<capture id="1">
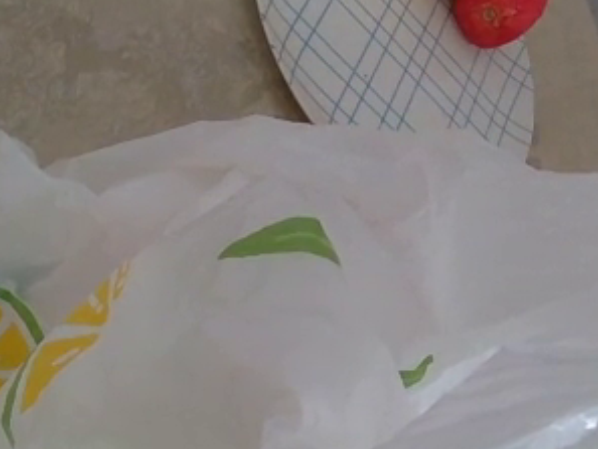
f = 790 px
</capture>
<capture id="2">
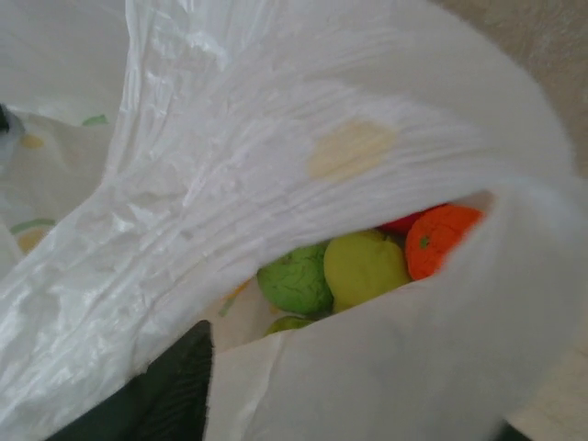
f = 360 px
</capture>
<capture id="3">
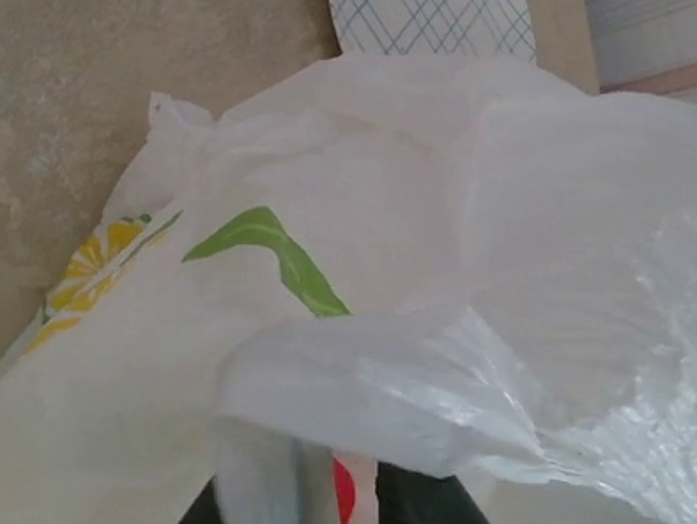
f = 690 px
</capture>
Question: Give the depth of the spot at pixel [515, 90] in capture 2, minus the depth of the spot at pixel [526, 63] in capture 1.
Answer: -0.338 m

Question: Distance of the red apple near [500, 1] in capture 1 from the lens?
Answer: about 0.539 m

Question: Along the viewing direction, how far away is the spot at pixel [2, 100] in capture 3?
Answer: about 0.297 m

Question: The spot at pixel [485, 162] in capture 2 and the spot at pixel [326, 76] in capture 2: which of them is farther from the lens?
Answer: the spot at pixel [326, 76] in capture 2

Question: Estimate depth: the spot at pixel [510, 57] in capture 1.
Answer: about 0.603 m

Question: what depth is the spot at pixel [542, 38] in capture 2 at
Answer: about 0.266 m

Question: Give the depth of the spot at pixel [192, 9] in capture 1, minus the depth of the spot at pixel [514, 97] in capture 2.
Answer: 0.167 m

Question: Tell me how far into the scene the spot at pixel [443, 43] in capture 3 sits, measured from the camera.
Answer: about 0.525 m

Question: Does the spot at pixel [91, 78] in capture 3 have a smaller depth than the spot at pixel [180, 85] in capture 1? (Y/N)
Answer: Y

